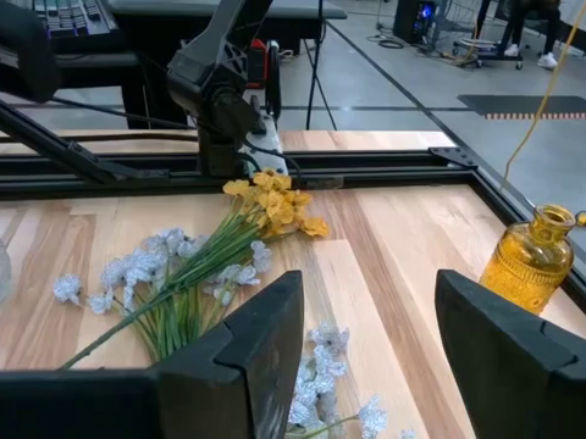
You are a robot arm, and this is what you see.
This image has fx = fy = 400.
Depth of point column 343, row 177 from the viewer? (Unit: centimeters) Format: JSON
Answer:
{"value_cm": 54.2}
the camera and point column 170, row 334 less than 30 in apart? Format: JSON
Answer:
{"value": true}
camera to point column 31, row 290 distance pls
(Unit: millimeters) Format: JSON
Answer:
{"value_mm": 380}
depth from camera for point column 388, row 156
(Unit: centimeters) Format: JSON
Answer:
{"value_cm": 59.2}
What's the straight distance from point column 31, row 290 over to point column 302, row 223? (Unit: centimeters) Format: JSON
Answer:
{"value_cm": 27.0}
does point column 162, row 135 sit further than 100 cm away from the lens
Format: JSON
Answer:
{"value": false}
